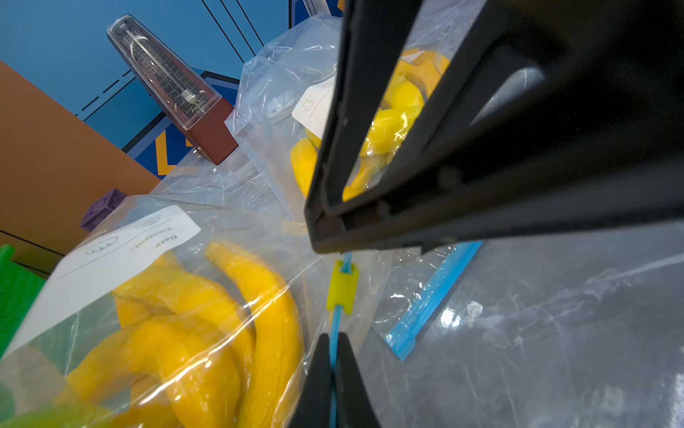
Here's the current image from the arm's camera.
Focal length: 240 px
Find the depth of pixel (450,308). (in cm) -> Approx. 14.8 centimetres.
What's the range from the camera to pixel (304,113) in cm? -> Approx. 22.3 centimetres.
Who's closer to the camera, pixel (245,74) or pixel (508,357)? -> Pixel (508,357).
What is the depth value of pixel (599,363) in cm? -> Approx. 11.0 centimetres.
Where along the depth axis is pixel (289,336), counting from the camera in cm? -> Approx. 15.2 centimetres.
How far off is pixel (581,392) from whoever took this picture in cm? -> Approx. 10.8 centimetres.
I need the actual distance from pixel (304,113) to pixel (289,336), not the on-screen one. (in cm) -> Approx. 17.4 centimetres.
